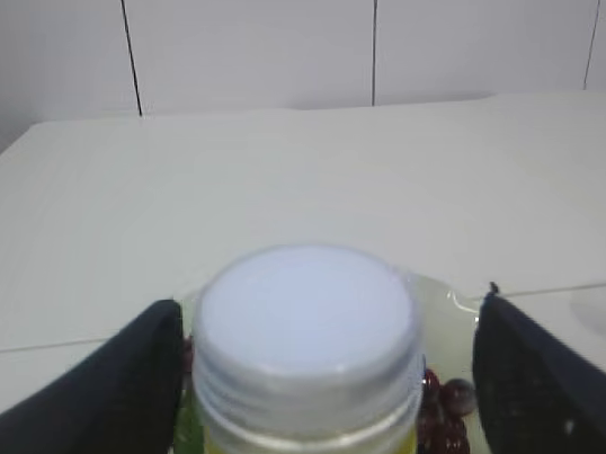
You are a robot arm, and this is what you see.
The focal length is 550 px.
Query: I need to know whether the bottle located at (309, 361) is less than 0.7 in from the hand's fingertips.
Result: no
